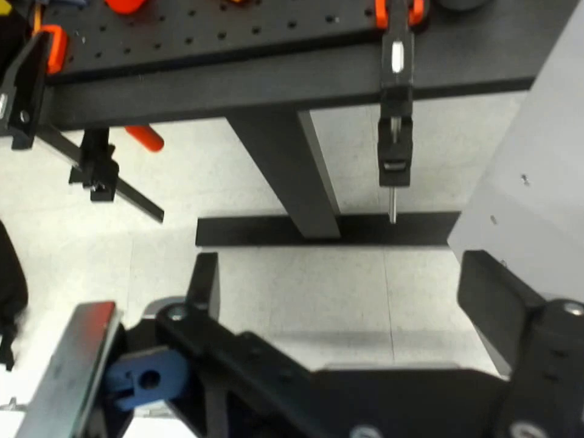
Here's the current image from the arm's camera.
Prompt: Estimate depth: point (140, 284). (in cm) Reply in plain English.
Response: The z-distance from the camera to point (140, 284) is 109.0 centimetres.

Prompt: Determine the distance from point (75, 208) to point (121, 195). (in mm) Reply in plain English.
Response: The vector from point (75, 208) to point (121, 195) has a length of 859 millimetres.

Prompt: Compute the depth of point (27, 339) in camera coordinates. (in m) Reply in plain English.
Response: Point (27, 339) appears at a camera distance of 1.108 metres.

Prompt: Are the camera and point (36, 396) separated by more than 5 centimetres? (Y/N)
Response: Y

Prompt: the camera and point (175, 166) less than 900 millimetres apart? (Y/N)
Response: N

